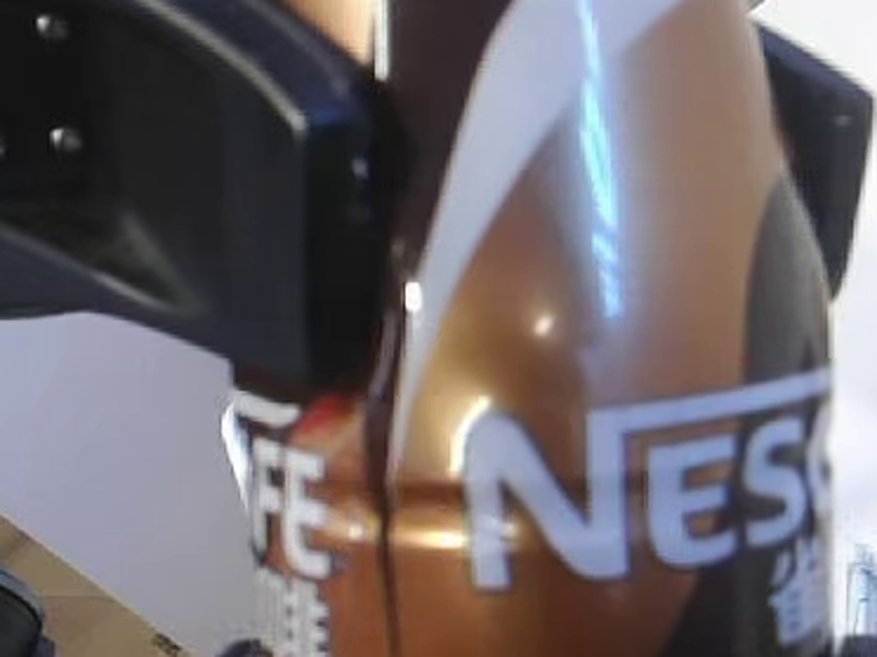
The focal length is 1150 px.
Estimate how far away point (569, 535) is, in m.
0.087
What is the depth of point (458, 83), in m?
0.084
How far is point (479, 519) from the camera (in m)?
0.086
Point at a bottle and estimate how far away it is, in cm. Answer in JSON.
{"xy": [541, 542], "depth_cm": 8.6}
